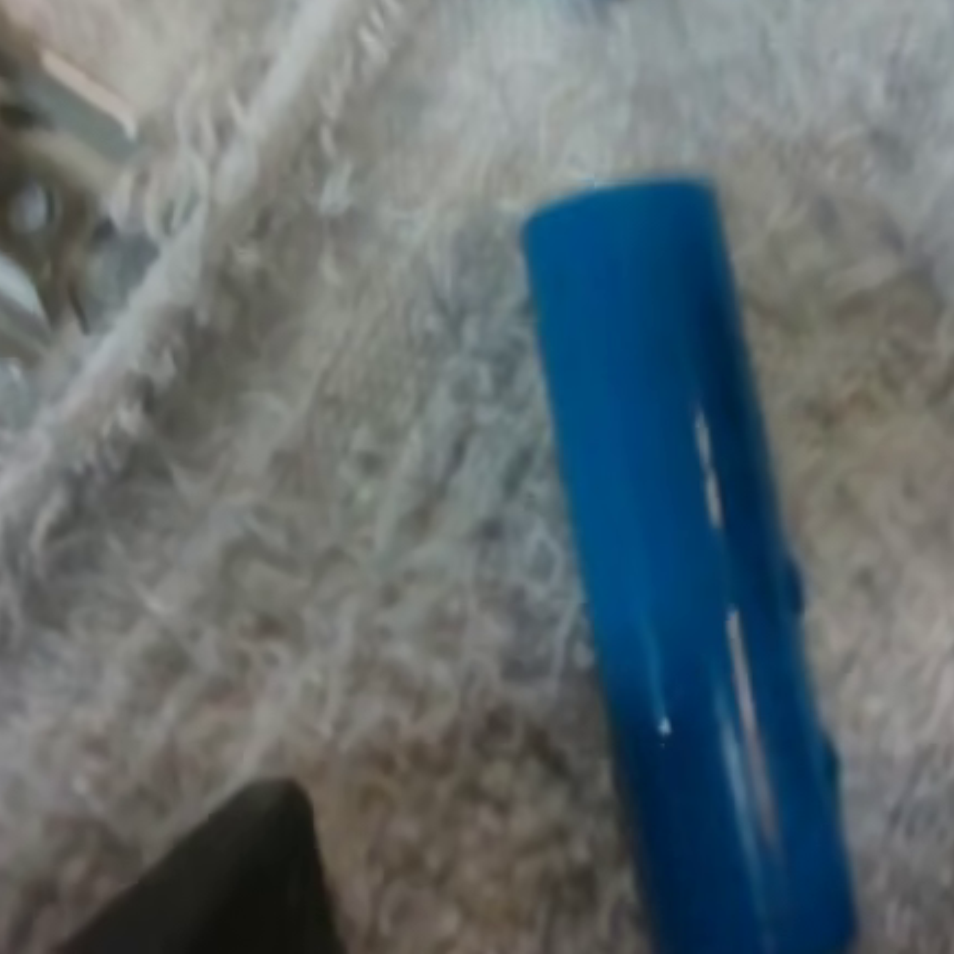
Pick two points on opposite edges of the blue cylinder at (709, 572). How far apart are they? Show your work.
Actual size: about 1.8 cm
Endpoints: (586, 597), (790, 557)
Apparent size = sqrt((790 - 586)^2 + (597 - 557)^2) = 208 px
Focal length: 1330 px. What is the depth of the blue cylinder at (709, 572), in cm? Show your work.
Depth = focal length * actual size / apparent size = 1330 * 1.8 / 208 = 11.5 cm
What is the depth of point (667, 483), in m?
0.11
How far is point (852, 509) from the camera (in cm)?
12.5
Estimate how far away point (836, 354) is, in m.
0.13
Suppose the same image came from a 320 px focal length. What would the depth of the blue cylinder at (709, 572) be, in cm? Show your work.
Depth = focal length * actual size / apparent size = 320 * 1.8 / 208 = 2.8 cm
